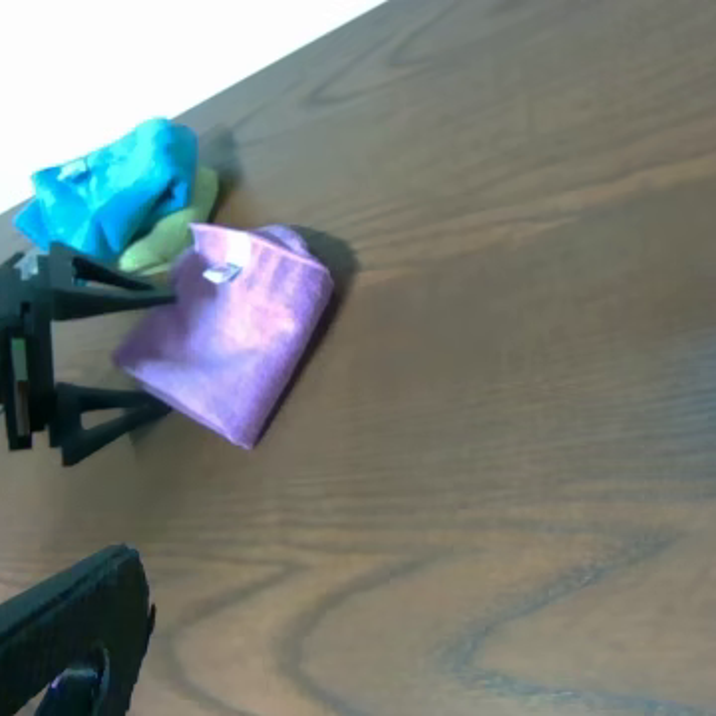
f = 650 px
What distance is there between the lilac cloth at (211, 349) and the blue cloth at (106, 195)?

about 226 millimetres

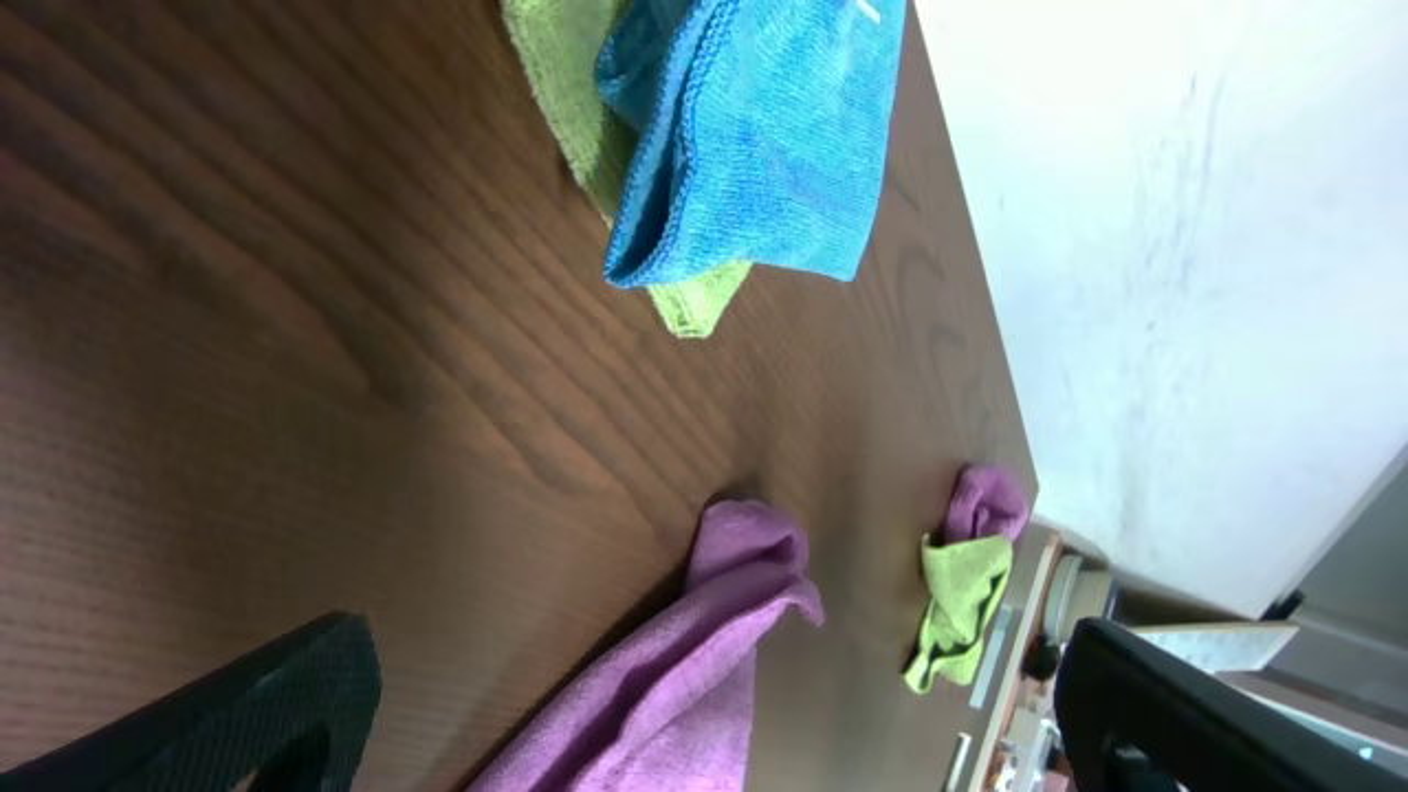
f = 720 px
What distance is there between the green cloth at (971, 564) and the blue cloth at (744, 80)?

about 609 millimetres

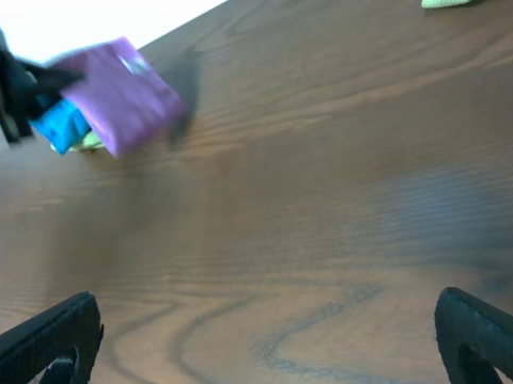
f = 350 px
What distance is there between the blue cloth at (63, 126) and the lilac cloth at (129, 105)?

about 189 millimetres

